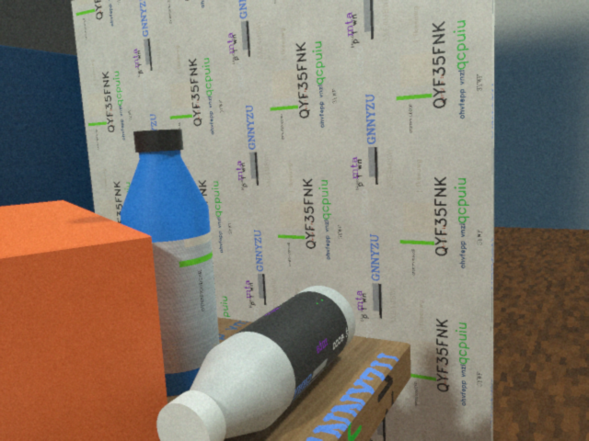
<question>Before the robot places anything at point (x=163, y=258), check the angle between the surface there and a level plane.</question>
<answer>~90°</answer>
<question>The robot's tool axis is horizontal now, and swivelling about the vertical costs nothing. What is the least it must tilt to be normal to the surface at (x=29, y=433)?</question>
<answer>~0°</answer>
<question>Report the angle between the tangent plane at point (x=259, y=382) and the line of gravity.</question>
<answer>~27°</answer>
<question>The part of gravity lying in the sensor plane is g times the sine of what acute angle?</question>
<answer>~81°</answer>
